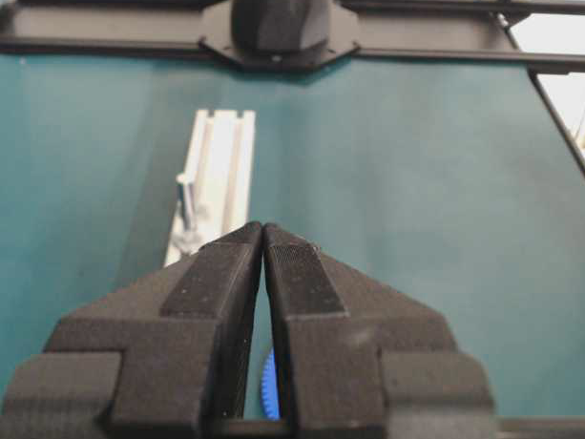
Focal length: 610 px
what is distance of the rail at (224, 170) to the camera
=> 61.7 centimetres
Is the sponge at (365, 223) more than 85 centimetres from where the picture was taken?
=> I don't see any sponge in this image.
